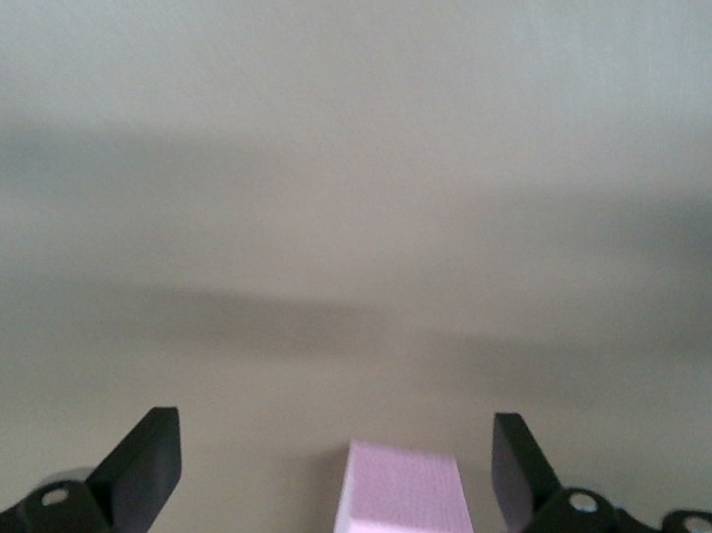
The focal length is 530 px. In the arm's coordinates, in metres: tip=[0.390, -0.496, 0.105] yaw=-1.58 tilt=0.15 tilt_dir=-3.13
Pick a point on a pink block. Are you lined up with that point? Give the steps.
Pink block: at (404, 513)
Where the gripper would land: (349, 309)
Error right in the picture ≈ 0.025 m
Error up in the picture ≈ -0.088 m
Picture right, in the arm's axes = (cos(yaw), sin(yaw)) = (cos(-1.58), sin(-1.58)) = (-0.009, -1.000)
Picture up, in the arm's axes = (-sin(yaw), cos(yaw)) = (1.000, -0.009)
Move = error right × picture right + error up × picture up = 0.025 × (-0.009, -1.000) + (-0.088) × (1.000, -0.009) = (-0.088, -0.024) m
Target = tip + move = (0.390, -0.496) + (-0.088, -0.024) = (0.302, -0.520) m
Length of the move = √((-0.088)² + (-0.024)²) = 0.091 m
Lined up (within 0.02 m)? 0.091 ≥ 0.02, so no
